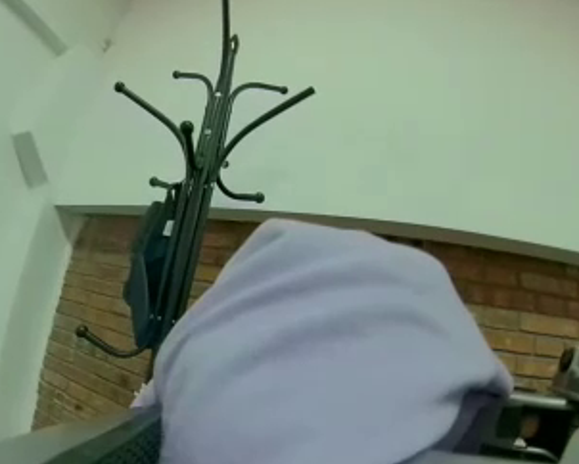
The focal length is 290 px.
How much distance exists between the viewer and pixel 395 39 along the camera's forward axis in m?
0.98

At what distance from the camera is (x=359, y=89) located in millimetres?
903

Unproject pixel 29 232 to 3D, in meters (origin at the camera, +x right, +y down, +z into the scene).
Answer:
(-0.912, -0.024, 0.760)

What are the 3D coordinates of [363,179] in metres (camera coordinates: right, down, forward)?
(0.192, -0.135, 0.791)

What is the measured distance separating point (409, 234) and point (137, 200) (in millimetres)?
791

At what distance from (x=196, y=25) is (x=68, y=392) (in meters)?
1.61

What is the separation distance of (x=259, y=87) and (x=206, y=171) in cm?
29.9

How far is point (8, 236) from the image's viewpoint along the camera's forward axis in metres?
0.73

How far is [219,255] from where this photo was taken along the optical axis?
88.3 cm

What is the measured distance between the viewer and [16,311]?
68.4cm

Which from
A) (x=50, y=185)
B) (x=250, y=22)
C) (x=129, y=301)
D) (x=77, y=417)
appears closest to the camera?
(x=129, y=301)

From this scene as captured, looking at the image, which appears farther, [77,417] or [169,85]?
[169,85]

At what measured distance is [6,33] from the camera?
0.66 metres

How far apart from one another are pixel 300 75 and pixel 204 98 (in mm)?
324

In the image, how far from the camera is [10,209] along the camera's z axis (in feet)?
2.44

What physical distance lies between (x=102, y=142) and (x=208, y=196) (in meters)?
0.77

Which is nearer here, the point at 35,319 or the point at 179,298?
the point at 179,298

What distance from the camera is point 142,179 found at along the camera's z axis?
0.84 m

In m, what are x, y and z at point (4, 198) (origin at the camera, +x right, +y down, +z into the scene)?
(-1.008, -0.166, 0.720)

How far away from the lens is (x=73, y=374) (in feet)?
2.45

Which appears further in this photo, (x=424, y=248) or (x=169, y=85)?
(x=169, y=85)

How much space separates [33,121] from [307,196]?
100.4cm

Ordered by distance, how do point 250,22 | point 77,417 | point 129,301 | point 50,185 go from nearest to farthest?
point 129,301 < point 77,417 < point 50,185 < point 250,22
